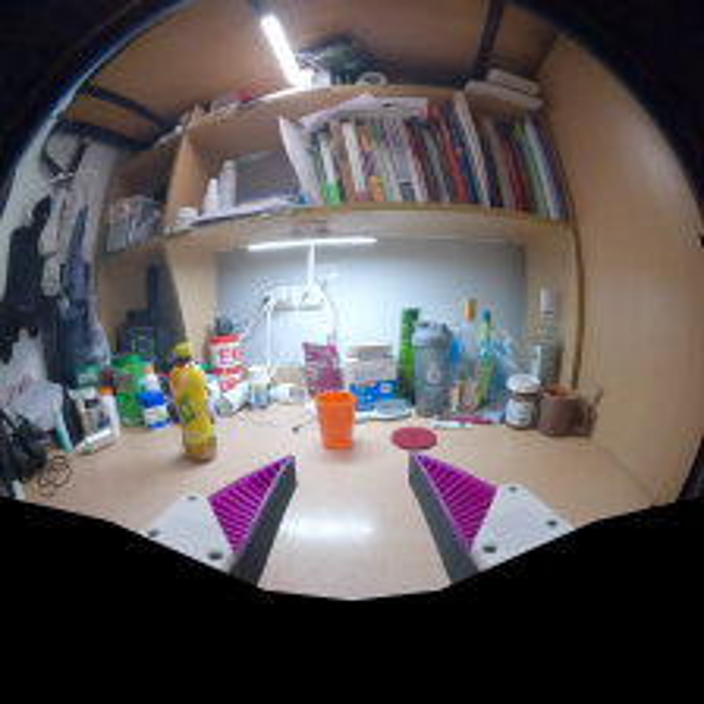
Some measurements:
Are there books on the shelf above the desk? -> Yes, there is a row of books on the shelf.
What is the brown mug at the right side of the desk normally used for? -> Drinking hot drinks
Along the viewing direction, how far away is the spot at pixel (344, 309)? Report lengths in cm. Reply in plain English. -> 90 centimeters from the camera.
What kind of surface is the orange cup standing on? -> A light wooden desk
